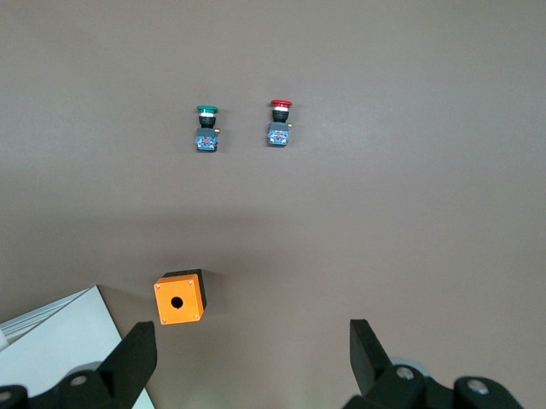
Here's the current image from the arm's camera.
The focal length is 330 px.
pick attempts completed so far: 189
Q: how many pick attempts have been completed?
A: 189 pick attempts have been completed so far.
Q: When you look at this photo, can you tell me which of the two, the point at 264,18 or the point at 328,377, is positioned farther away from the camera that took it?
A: the point at 328,377
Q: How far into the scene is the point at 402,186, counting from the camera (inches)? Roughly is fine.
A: about 24 inches
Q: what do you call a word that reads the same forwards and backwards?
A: It's called a palindrome.
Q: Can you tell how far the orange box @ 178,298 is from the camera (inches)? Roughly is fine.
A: about 24 inches
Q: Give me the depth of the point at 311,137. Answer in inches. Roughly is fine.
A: about 24 inches
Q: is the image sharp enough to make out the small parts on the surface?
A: Yes, the small parts are reasonably sharp and easy to make out.
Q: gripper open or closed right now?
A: The gripper is open, with its two black fingers well apart.
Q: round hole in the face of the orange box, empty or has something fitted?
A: empty, nothing fitted
